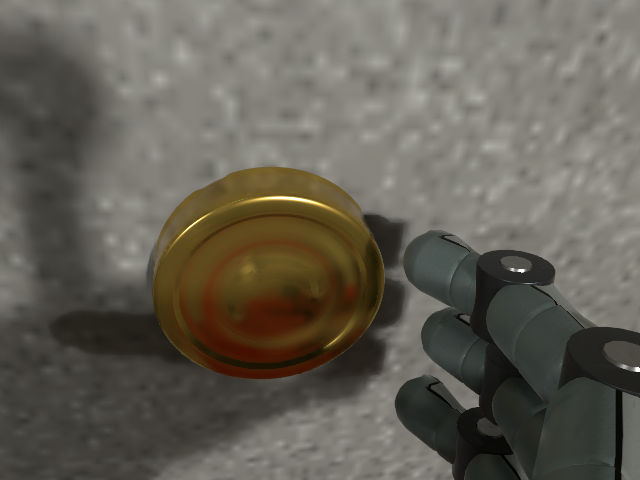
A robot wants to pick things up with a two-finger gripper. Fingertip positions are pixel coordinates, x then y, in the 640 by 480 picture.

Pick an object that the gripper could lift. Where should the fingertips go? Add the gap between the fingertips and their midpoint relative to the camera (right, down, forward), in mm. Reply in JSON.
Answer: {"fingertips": [[114, 297], [414, 249]], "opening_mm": 79, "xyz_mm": [-13, 9, 138]}

